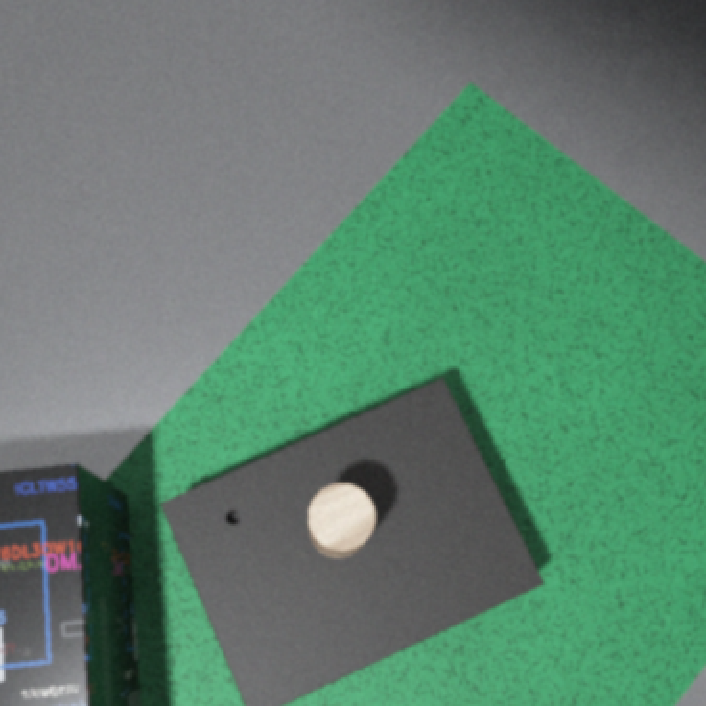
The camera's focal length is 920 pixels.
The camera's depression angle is 74 degrees.
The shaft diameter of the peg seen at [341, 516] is 2.3cm.
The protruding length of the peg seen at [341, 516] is 4.5cm.
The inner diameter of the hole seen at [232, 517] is 0.6cm.
